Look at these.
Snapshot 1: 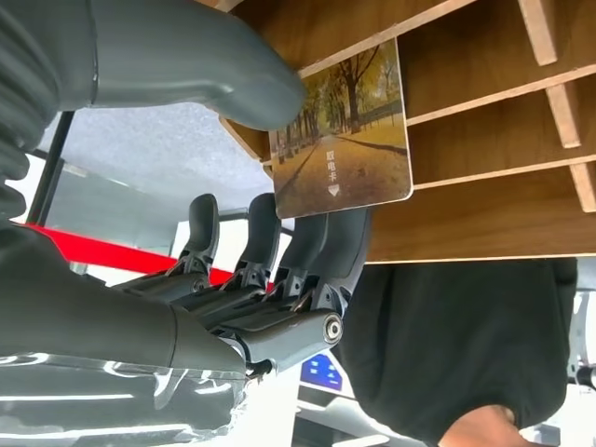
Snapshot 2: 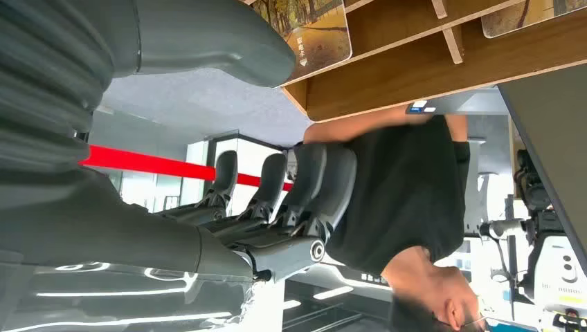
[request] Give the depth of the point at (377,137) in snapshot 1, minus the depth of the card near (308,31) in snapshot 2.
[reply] -0.029 m
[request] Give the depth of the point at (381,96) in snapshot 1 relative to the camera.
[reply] 0.107 m
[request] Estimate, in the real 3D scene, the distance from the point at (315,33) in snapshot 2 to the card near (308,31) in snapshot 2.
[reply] 0.004 m
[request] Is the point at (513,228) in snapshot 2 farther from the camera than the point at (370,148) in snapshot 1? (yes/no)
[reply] Yes
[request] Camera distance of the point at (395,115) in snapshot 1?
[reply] 0.105 m
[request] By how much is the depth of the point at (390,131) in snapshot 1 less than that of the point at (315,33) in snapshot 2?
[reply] 0.030 m
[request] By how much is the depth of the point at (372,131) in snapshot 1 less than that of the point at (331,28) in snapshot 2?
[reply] 0.022 m
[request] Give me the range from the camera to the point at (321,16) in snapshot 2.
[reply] 0.133 m
